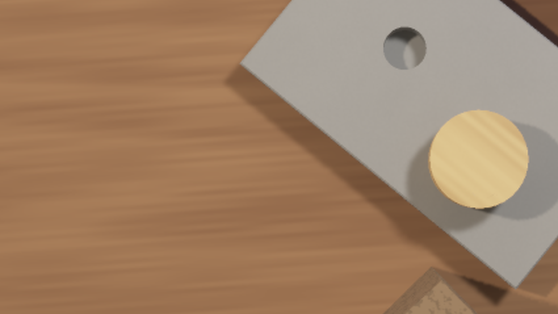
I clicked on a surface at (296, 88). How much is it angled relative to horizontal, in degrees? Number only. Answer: 0
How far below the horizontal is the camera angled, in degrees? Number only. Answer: 85
